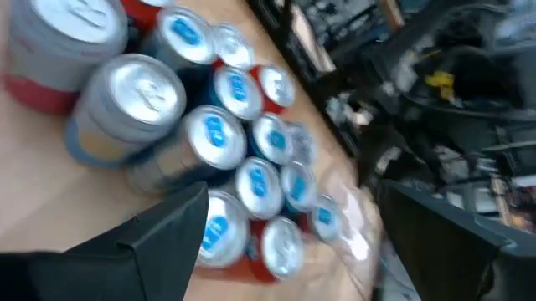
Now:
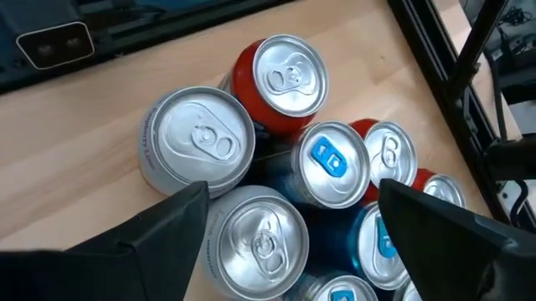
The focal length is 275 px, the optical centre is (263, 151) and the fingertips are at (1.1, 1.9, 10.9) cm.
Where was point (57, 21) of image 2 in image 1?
out of view
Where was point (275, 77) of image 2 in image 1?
out of view
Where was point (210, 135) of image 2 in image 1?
[83, 5]
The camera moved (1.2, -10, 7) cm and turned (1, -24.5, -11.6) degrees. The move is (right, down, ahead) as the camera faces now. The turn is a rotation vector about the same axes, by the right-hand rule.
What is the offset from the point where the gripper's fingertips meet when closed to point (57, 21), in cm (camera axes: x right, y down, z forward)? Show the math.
Same point in image 1: out of view, so can't triangulate
Depth ≈ 17.1 cm
Right of the camera ≈ -13.0 cm
Down from the camera ≈ -8.2 cm
Offset = (right, down, depth) − fingertips = (-13.0, -8.2, 17.1) − (1.1, 1.9, 10.9) = (-14.1, -10.1, 6.2) cm
If I closed now, would that point be between the fingertips? no
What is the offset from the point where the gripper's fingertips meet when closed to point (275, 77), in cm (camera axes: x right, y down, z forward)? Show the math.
Same point in image 1: out of view, so can't triangulate
Depth ≈ 17.3 cm
Right of the camera = (x − centre x) × depth / focal length = (275 − 263) × 17.3 / 275 = 0.8 cm
Down from the camera = (y − centre y) × depth / focal length = (77 − 151) × 17.3 / 275 = -4.7 cm
Offset = (right, down, depth) − fingertips = (0.8, -4.7, 17.3) − (1.1, 1.9, 10.9) = (-0.3, -6.6, 6.4) cm
If I closed now, would that point be between the fingertips? no
